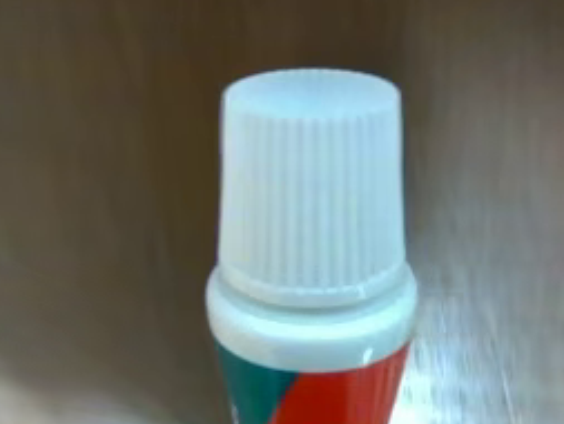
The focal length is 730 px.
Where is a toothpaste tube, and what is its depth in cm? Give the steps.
Location: (313, 293)
Edge pixels: (219, 352), (406, 352)
Apparent span = 406 − 219 = 187 px
True span ≈ 1.8 cm
Distance from the camera = focal length × true span ÷ apparent span = 730 × 1.8 ÷ 187 = 7.0 cm
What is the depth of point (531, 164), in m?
0.081
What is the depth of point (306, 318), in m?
0.066
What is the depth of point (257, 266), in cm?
6.6
